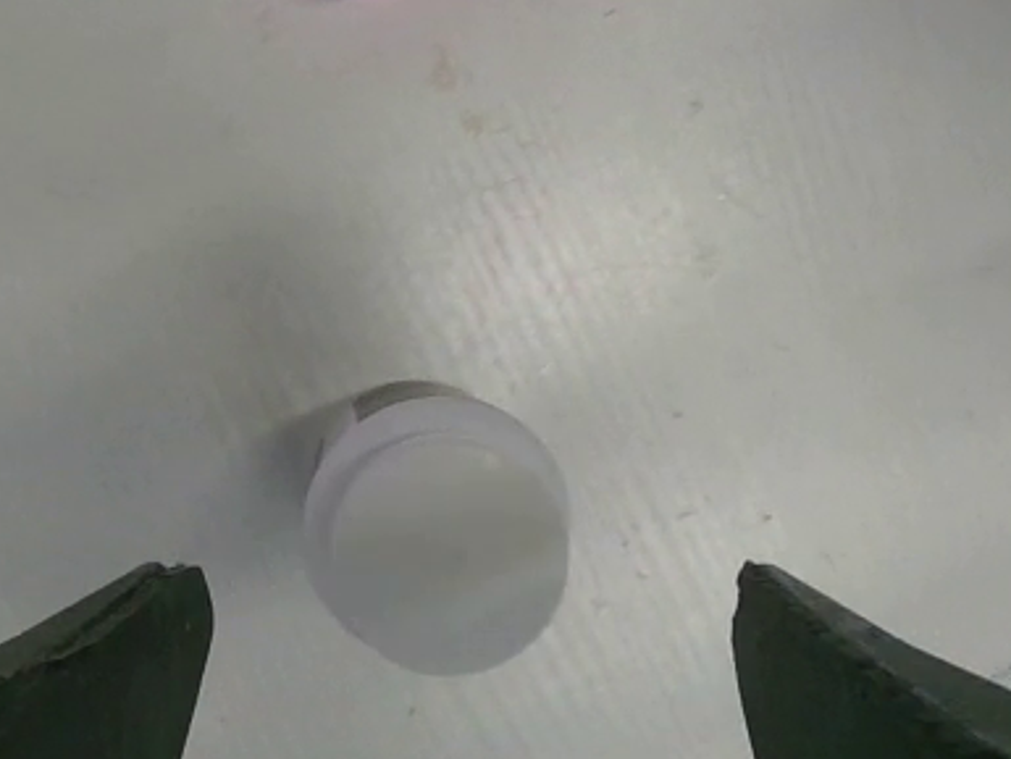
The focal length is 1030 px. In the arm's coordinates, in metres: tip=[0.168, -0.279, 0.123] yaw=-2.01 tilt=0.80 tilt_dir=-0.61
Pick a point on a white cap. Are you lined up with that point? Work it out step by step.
White cap: at (437, 508)
Where the gripper would land if lowered vertically: (446, 560)
Gap right in the picture ≈ -0.001 m
Gap up in the picture ≈ 0.009 m
Picture right, in the arm's axes = (cos(yaw), sin(yaw)) = (cos(-2.01), sin(-2.01)) = (-0.425, -0.905)
Picture up, in the arm's axes = (-sin(yaw), cos(yaw)) = (0.905, -0.425)
Move = gap right * picture right + gap up * picture up = -0.001 * (-0.425, -0.905) + 0.009 * (0.905, -0.425) = (0.009, -0.003) m
Goal = tip + move = (0.168, -0.279) + (0.009, -0.003) = (0.177, -0.282) m
Distance to move = sqrt(0.009^2 + (-0.003)^2) = 0.009 m
Lined up (within 0.02 m)? 0.009 < 0.02, so yes
